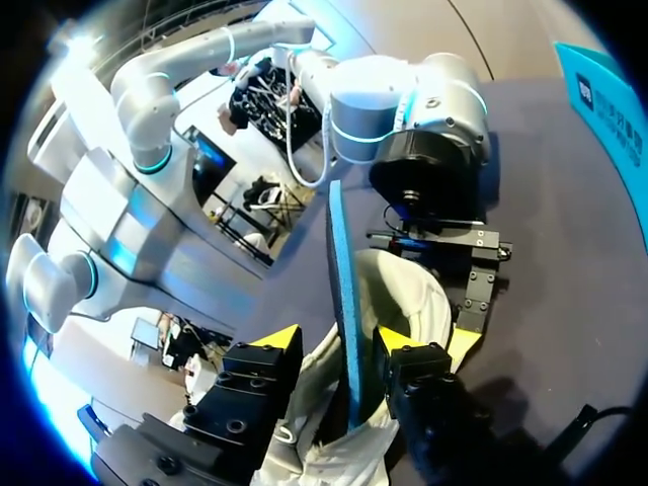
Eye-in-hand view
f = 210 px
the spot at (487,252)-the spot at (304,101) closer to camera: The spot at (487,252).
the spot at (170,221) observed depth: 47 cm.
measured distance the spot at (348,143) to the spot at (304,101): 116 cm.
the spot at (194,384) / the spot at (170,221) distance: 202 cm.
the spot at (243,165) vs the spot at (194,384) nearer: The spot at (194,384).
